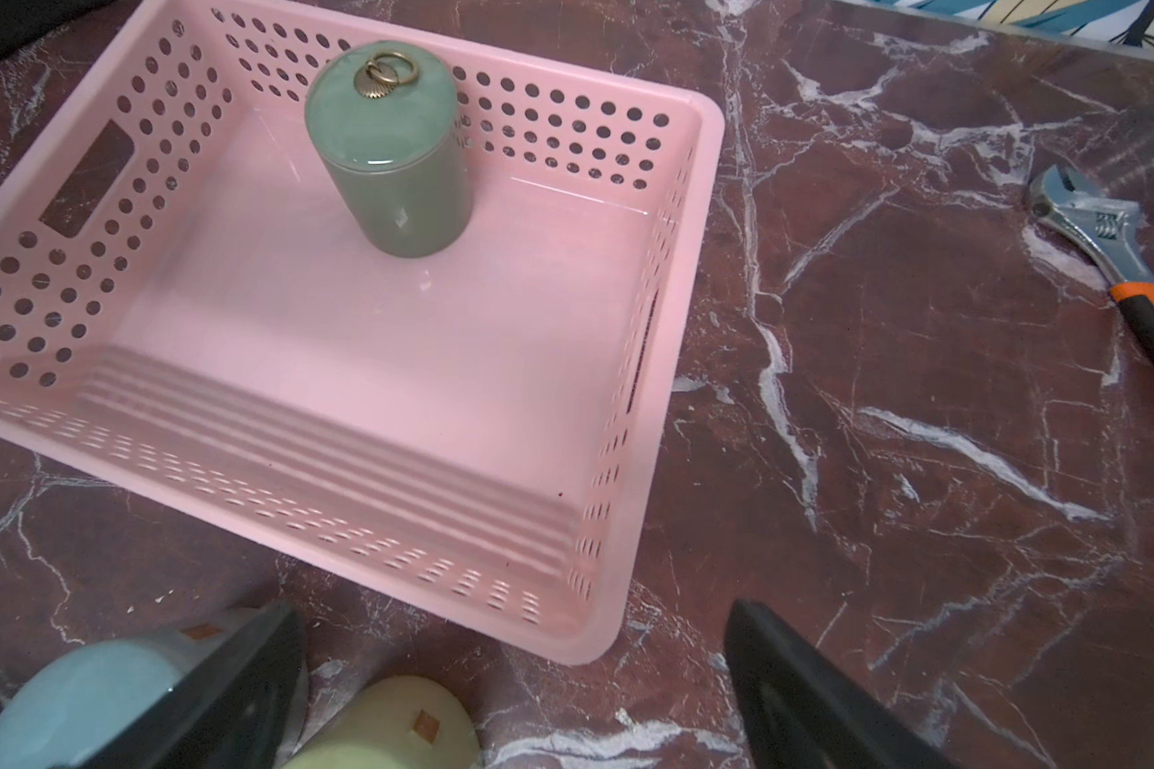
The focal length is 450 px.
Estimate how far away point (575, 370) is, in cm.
27.4
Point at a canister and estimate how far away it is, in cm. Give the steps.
Pixel: (393, 161)
Edge pixels: (324, 160), (458, 139)
Size in pixels = sqrt((458 - 324)**2 + (160 - 139)**2) = 136 px
Real size ~ 6.9 cm
Distance = focal length * real size / size in pixels = 450 * 6.9 / 136 = 22.8 cm
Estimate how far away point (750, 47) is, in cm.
35.5
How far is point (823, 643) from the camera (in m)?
0.230
